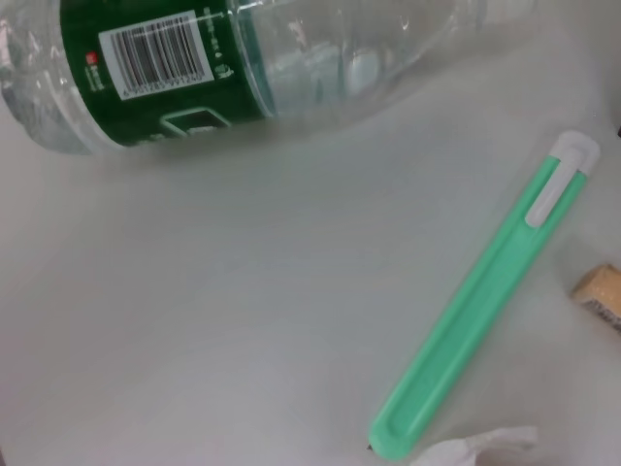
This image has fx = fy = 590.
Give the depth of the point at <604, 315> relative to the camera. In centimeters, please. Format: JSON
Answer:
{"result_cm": 18.9}
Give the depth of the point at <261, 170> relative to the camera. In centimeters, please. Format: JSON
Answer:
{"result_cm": 22.8}
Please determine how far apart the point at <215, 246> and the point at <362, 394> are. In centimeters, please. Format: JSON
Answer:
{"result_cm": 7.7}
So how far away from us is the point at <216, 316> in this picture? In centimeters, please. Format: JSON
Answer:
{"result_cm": 22.0}
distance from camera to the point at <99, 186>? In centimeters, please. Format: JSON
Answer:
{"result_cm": 23.7}
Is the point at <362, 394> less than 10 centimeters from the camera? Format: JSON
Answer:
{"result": false}
